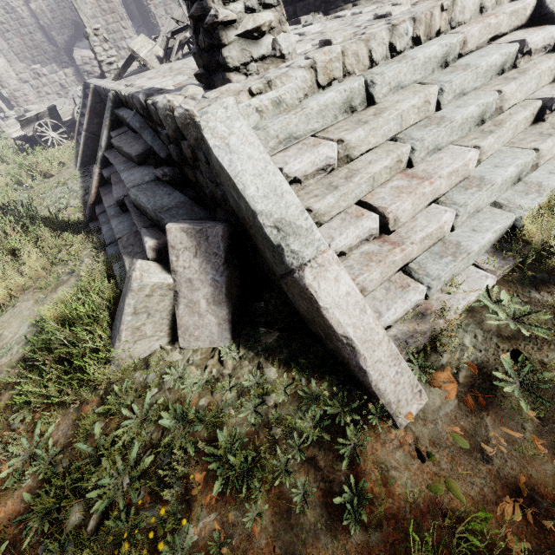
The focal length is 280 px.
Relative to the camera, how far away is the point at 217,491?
5.48 ft

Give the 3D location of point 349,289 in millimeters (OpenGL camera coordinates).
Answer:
(481, -78, -1845)

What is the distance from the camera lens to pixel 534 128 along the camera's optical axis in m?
2.75

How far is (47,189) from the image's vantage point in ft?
24.0

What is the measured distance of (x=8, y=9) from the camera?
22891mm

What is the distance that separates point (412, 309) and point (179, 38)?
28.1 feet

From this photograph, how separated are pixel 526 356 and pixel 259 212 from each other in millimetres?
2029

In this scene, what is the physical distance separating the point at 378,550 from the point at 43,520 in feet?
6.99

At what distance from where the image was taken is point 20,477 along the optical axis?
6.59ft

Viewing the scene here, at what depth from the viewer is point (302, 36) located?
4.05m

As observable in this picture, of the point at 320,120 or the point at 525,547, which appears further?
the point at 320,120

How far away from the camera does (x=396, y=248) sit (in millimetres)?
2084

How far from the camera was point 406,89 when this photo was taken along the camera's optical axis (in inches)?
95.9

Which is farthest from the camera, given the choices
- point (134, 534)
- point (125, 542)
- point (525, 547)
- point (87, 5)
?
point (87, 5)

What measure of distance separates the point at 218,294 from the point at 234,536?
1.55 meters

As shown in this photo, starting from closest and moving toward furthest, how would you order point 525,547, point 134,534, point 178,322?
point 525,547
point 134,534
point 178,322

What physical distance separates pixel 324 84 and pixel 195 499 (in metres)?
3.08

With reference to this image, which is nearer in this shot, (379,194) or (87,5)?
(379,194)

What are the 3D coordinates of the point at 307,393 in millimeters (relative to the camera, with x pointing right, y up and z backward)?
(217, -839, -2012)

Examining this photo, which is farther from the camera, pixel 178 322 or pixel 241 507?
pixel 178 322

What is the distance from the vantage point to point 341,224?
6.85 ft

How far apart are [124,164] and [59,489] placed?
359 centimetres

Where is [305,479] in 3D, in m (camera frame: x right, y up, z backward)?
(0.17, -1.20, -1.65)
